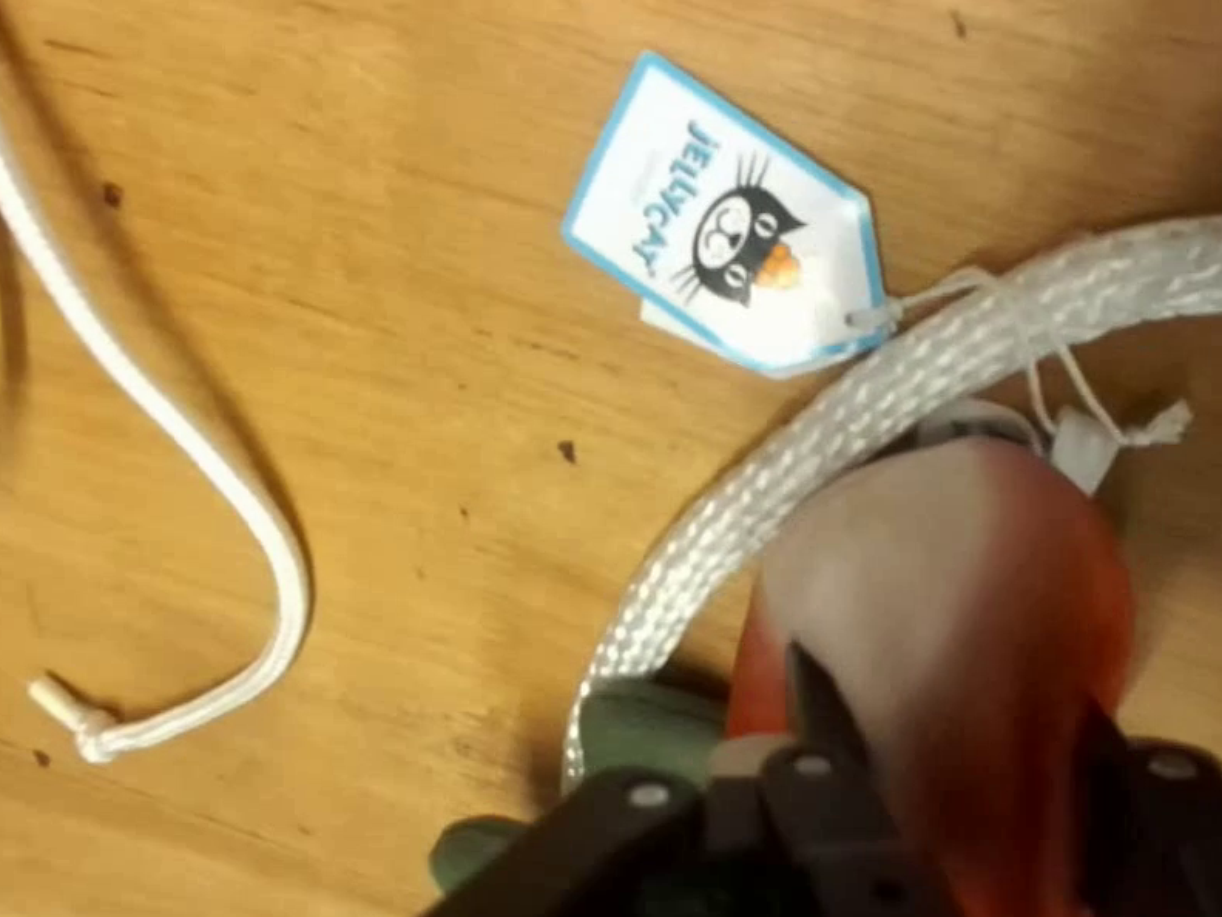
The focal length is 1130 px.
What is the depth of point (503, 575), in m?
0.226
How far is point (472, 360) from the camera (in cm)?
20.1
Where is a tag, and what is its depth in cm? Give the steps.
Position in the image: (713, 218)
Endpoints: (594, 148), (878, 342)
Span in the image = √((878 − 594)² + (342 − 148)²) = 344 px
Actual span ≈ 5.3 cm
Distance = focal length × actual span ÷ span in the image = 1130 × 5.3 ÷ 344 = 17.4 cm
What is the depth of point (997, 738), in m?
0.143
